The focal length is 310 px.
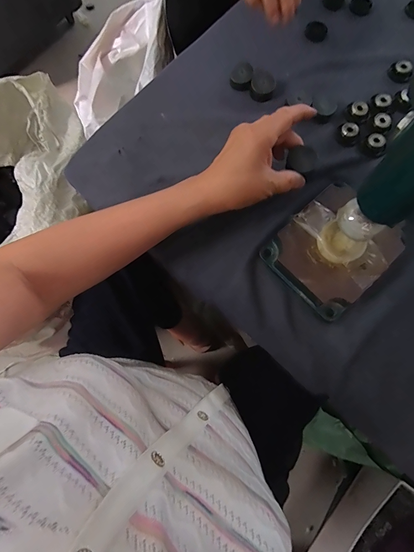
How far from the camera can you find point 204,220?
0.378 meters

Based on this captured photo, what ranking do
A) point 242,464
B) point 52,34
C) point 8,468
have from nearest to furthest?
1. point 8,468
2. point 242,464
3. point 52,34

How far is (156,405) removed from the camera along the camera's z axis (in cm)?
29.1

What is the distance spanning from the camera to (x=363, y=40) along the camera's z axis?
466mm

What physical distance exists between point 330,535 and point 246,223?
63.0 centimetres

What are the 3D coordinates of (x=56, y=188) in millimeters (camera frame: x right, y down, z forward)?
(-210, -122, 432)

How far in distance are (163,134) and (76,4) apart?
3.554 ft

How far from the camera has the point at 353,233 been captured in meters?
0.285

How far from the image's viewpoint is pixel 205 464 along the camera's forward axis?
0.249 m

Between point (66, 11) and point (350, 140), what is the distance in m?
1.196

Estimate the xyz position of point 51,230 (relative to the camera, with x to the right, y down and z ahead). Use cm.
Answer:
(-15.5, -4.5, 30.8)

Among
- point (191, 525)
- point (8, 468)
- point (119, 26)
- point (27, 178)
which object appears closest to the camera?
point (8, 468)

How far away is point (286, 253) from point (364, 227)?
0.086 m

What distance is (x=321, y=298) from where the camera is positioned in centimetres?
33.3

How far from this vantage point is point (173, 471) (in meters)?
0.228

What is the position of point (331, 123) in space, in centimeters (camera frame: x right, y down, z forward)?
(17.1, -21.0, 42.5)

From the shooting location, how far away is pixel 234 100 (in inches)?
17.22

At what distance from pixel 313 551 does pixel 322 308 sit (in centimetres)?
57.0

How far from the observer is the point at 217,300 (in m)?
0.358

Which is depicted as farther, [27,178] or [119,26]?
[119,26]

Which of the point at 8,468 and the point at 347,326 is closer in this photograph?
the point at 8,468

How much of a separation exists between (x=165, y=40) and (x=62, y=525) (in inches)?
34.14

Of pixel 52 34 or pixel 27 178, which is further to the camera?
pixel 52 34
